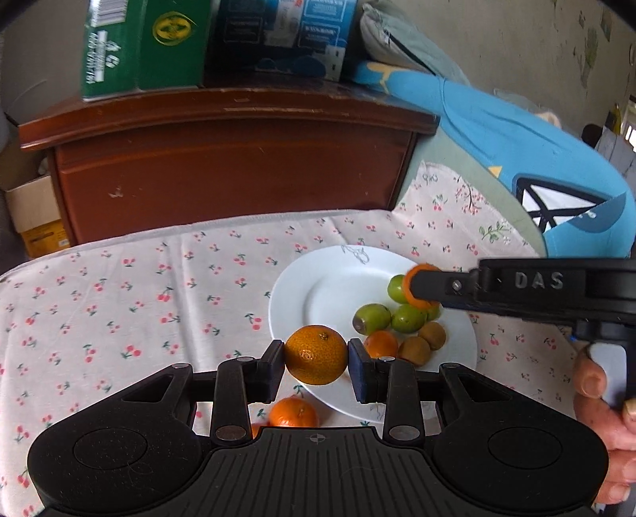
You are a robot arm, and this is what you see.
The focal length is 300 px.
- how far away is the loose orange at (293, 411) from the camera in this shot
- 17.6 cm
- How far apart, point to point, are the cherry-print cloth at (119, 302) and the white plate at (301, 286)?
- 17.8 cm
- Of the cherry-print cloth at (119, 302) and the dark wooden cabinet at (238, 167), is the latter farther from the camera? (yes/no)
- yes
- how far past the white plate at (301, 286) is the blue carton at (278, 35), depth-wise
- 9.5 cm
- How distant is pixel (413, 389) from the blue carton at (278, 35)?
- 53.5 cm
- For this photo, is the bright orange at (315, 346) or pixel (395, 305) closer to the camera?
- the bright orange at (315, 346)
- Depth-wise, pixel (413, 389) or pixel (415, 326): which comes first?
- pixel (413, 389)
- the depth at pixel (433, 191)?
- 37.5 cm
